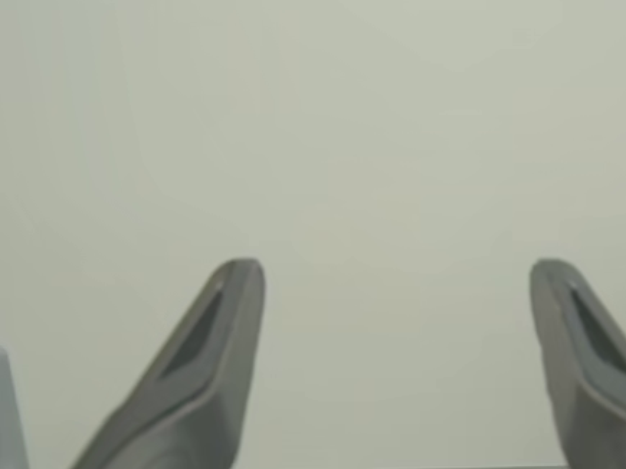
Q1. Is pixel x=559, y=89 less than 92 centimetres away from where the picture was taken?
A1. yes

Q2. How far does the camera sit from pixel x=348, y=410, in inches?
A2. approximately 30.2 inches

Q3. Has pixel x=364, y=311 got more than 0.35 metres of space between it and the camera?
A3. yes

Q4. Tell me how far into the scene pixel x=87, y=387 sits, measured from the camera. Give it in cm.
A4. approximately 77.5 centimetres

